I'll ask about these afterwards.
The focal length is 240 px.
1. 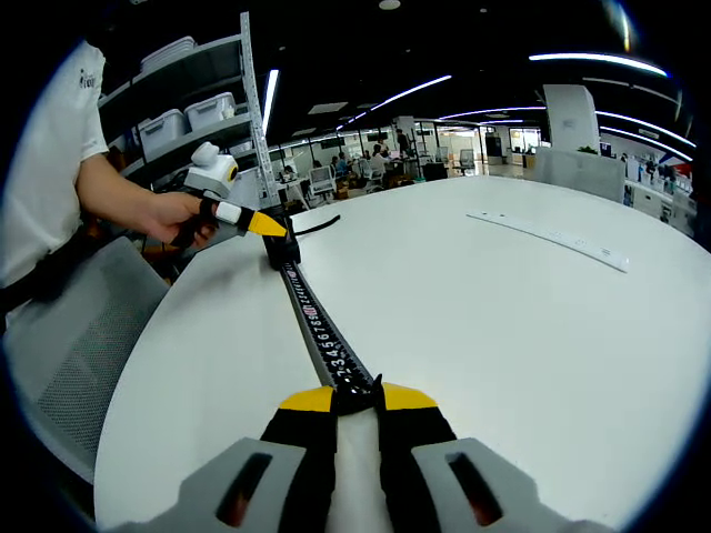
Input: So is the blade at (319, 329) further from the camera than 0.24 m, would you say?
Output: no
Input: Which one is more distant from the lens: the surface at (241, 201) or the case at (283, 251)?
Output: surface at (241, 201)
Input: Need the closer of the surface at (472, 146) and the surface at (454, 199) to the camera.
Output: surface at (454, 199)
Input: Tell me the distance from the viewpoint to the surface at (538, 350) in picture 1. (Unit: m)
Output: 0.118
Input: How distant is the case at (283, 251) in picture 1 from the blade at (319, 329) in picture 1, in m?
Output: 0.162
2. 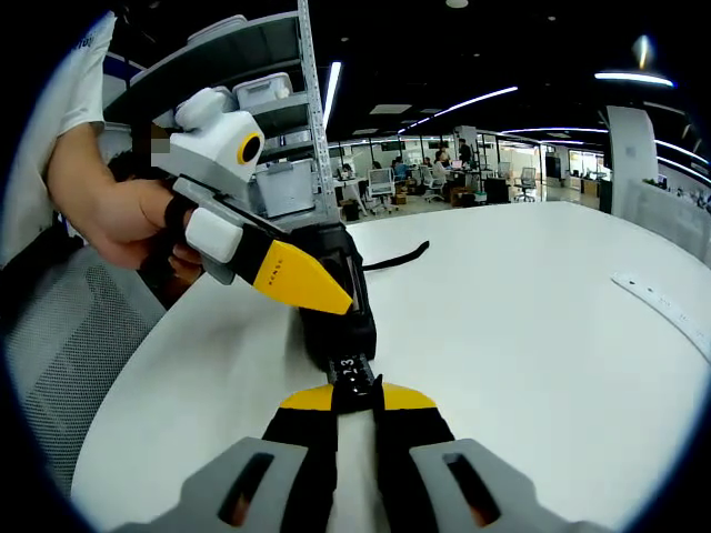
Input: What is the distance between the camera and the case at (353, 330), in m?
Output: 0.134
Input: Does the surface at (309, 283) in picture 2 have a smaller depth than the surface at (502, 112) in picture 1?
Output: yes
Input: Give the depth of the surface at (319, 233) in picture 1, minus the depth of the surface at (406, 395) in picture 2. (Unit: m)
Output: 0.350
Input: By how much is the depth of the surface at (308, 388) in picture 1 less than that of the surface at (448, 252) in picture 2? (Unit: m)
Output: 0.161
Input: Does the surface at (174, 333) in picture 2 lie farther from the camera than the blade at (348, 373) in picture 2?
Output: yes
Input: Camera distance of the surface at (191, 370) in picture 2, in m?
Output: 0.149
